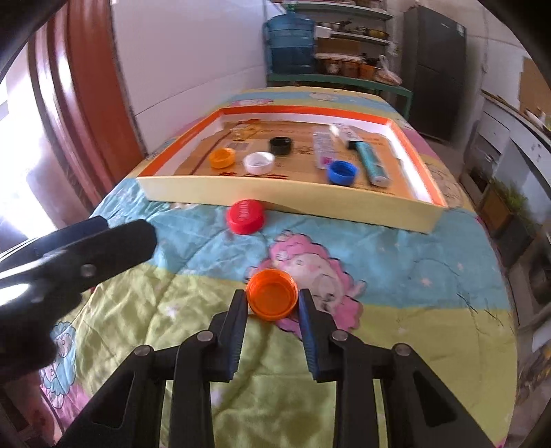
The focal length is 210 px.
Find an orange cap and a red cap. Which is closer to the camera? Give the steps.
Orange cap: at (272, 293), depth ≈ 12.1 cm
Red cap: at (246, 216), depth ≈ 16.3 cm
Depths: 12.1 < 16.3
Closer: orange cap
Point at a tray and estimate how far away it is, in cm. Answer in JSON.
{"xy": [281, 195], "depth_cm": 16.6}
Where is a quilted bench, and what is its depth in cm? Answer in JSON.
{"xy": [396, 275], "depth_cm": 13.4}
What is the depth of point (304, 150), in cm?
24.4
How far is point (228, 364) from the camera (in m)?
0.065
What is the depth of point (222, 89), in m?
0.514
